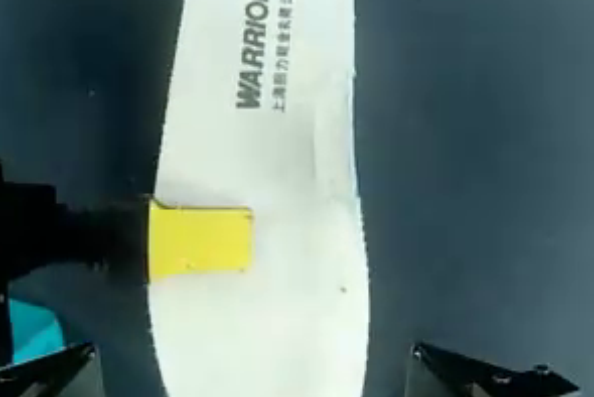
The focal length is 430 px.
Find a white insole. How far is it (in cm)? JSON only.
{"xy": [260, 349], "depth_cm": 15.5}
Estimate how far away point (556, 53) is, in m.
0.242
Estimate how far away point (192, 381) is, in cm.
15.3
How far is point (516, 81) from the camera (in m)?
0.254
